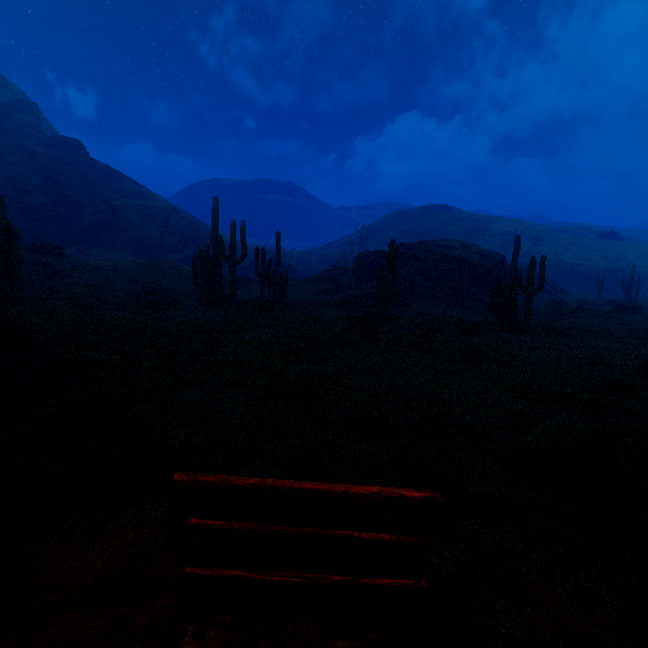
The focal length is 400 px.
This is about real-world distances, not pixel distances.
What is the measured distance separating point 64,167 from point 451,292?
49265 mm

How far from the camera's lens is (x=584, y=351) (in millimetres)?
12426

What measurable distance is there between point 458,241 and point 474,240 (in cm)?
4882

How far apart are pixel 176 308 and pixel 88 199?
3821 centimetres

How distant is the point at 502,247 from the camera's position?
7578 centimetres

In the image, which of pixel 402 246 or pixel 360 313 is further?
pixel 402 246

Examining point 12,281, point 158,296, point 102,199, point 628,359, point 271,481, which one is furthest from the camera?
point 102,199

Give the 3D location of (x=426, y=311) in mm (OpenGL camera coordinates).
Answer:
(5743, 763, -22467)

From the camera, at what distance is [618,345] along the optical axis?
13.9 meters

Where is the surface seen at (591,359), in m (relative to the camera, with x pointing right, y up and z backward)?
(7.52, -0.97, -11.32)

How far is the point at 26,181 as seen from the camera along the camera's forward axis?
42.2 m

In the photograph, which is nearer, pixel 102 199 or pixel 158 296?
pixel 158 296

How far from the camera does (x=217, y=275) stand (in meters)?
20.8

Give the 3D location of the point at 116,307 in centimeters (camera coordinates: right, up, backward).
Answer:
(-927, 77, -1747)

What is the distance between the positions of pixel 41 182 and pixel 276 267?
39993mm

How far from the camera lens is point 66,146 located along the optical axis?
179ft

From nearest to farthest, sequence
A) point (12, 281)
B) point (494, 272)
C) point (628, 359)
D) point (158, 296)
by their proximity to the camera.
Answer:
point (628, 359), point (12, 281), point (158, 296), point (494, 272)

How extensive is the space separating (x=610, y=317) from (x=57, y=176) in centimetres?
5578

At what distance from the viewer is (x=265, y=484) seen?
68.7 inches

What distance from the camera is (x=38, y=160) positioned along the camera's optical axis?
152 ft

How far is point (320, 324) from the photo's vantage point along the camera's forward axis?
45.8 feet

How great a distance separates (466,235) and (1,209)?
3089 inches

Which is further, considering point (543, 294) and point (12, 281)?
point (543, 294)
